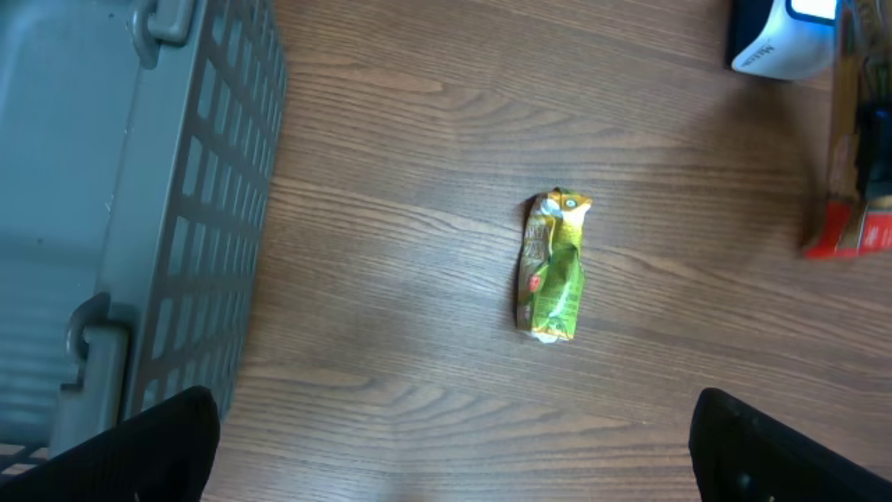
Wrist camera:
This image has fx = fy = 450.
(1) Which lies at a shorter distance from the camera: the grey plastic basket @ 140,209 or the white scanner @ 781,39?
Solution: The grey plastic basket is closer.
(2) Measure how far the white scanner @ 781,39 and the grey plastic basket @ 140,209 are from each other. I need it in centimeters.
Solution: That's roughly 52.8 centimeters.
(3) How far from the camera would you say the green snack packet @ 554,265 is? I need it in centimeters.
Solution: Close to 39.2 centimeters.
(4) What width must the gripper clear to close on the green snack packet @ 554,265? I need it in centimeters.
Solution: Close to 5.7 centimeters.
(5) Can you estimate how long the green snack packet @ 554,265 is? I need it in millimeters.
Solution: About 139 millimeters.
